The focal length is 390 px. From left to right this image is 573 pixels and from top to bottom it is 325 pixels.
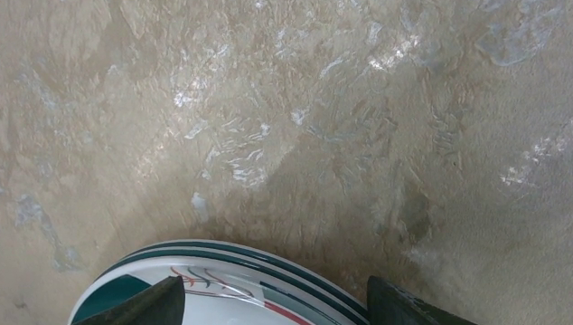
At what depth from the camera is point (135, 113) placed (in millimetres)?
184

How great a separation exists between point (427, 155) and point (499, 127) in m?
0.025

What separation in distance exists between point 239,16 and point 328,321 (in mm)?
120

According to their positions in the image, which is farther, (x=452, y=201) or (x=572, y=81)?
(x=452, y=201)

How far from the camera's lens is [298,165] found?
164mm

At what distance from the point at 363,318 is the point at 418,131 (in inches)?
2.82

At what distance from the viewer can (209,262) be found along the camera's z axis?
6.20 inches

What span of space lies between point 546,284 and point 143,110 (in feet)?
0.596

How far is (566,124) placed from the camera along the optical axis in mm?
128

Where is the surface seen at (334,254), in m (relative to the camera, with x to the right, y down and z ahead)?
(0.021, 0.041, 0.171)

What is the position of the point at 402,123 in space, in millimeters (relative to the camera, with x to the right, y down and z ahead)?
(42, -14, 145)

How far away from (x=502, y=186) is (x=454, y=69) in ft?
0.148

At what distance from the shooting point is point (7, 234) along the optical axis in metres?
0.248

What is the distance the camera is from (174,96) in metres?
0.174

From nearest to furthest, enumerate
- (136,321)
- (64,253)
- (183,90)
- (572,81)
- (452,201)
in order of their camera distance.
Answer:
(136,321) < (572,81) < (452,201) < (183,90) < (64,253)

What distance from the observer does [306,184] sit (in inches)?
6.51

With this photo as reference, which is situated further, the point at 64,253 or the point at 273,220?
the point at 64,253

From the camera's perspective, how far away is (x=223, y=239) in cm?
18.9

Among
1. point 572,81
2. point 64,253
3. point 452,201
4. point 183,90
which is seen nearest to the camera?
point 572,81

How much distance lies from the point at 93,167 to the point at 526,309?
209mm

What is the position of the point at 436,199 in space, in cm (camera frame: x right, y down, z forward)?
(5.7, 1.4, 14.9)

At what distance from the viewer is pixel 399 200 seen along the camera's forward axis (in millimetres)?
154
